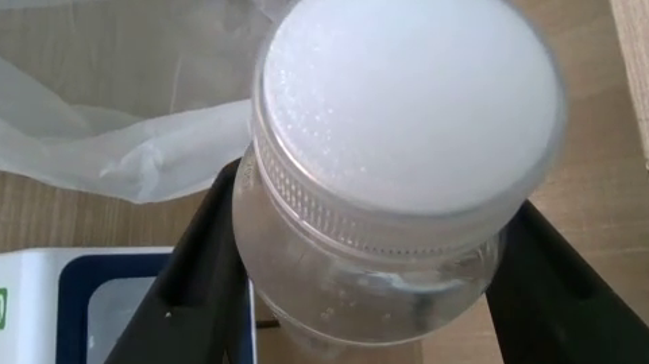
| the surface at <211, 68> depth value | 30.9cm |
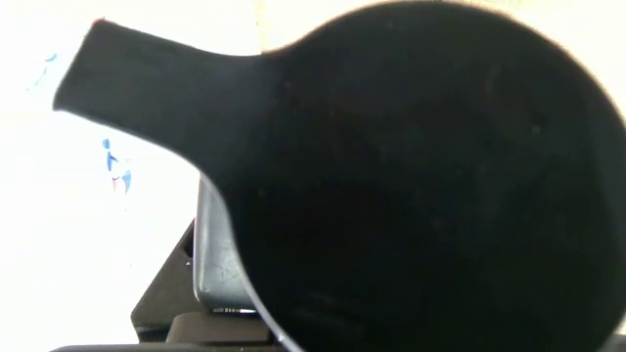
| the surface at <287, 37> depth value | 23.4cm |
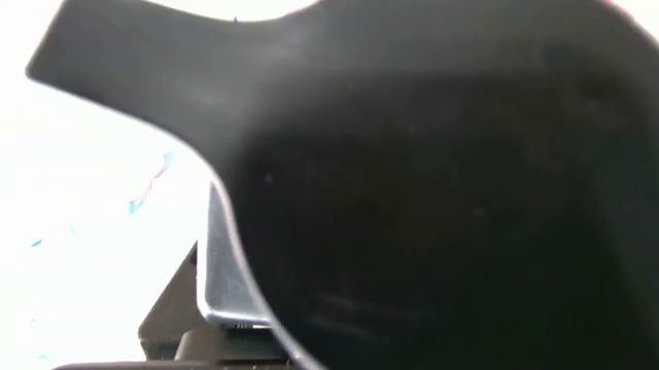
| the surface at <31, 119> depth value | 16.2cm |
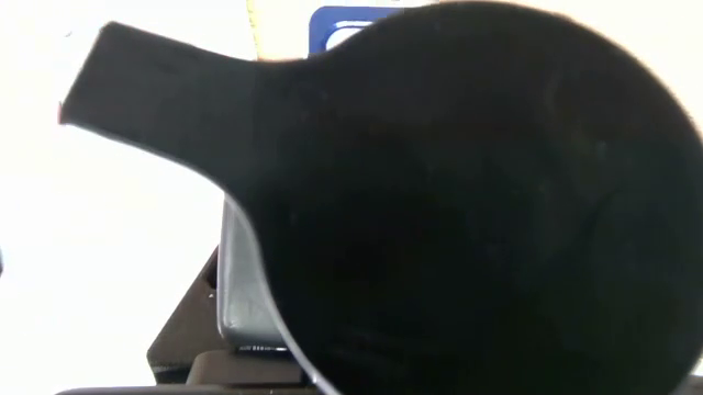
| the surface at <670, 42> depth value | 23.4cm |
